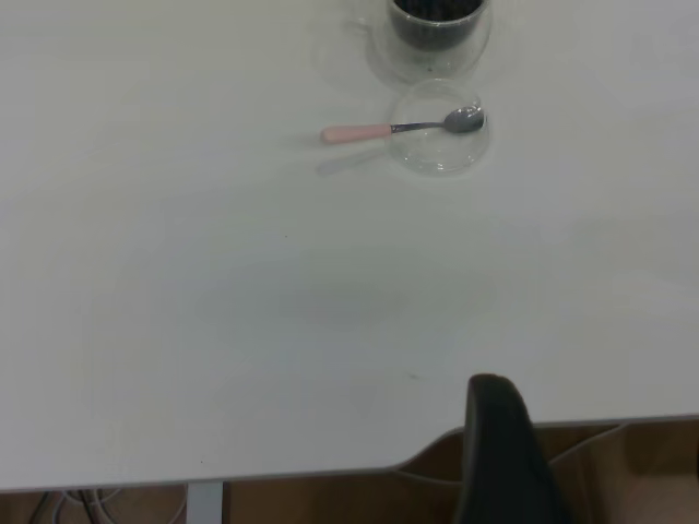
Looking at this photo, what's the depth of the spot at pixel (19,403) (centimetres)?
46.1
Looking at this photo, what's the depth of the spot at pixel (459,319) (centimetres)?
49.1
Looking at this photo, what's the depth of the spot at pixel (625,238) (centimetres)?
51.9
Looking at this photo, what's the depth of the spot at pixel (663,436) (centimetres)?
117.2
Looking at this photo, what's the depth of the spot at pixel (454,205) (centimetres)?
53.1
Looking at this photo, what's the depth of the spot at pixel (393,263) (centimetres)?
50.9
